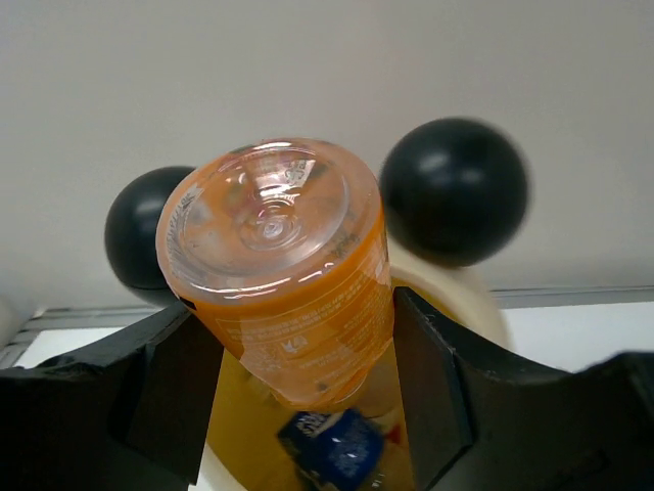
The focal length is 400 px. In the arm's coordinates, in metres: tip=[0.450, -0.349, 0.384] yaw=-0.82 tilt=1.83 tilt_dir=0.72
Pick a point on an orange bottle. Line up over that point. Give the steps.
Orange bottle: pixel (271, 235)
Going straight down, the gripper lands at: (310, 294)
Gap right in the picture ≈ -0.004 m
Gap up in the picture ≈ -0.023 m (as if seen from straight overhead; perspective puts the point's pixel above the landing spot)
Picture right, in the arm's axes = (cos(yaw), sin(yaw)) = (cos(-0.82), sin(-0.82)) = (0.682, -0.731)
Picture up, in the arm's axes = (-sin(yaw), cos(yaw)) = (0.731, 0.682)
Move = gap right × picture right + gap up × picture up = -0.004 × (0.682, -0.731) + (-0.023) × (0.731, 0.682) = (-0.020, -0.013) m
Target = tip + move = (0.450, -0.349) + (-0.020, -0.013) = (0.430, -0.362) m
Distance to move = √((-0.020)² + (-0.013)²) = 0.024 m
Already lined up (within 0.02 m)? 0.024 ≥ 0.02, so no
